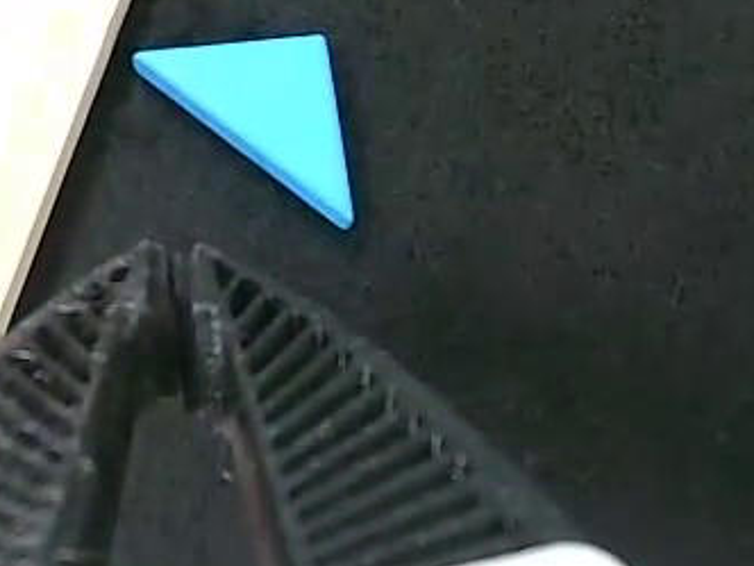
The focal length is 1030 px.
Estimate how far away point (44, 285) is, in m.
0.17
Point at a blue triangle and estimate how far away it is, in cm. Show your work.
Position in the image: (262, 117)
Edge pixels: (236, 148), (323, 35)
Size in the image = sqrt((323 - 236)^2 + (148 - 35)^2) = 143 px
True size: about 2.6 cm
Distance = focal length * true size / size in the image = 1030 * 2.6 / 143 = 18.7 cm
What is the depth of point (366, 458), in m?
0.10
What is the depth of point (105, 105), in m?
0.18
